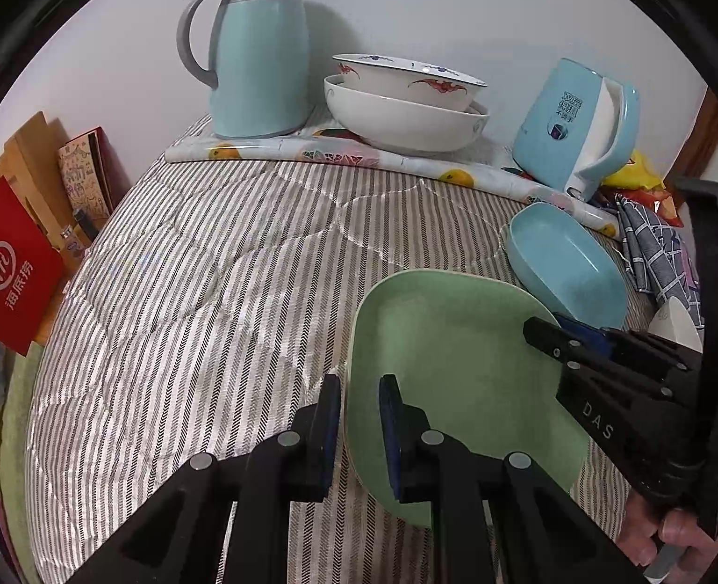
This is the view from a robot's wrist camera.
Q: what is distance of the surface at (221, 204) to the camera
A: 9.1 inches
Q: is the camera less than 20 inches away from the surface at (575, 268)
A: yes
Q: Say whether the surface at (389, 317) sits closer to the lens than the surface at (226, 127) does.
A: yes
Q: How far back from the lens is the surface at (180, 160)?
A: 10.4 inches
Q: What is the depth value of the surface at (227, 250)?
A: 8.0 inches
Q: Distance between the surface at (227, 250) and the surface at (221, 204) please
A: 2.4 inches
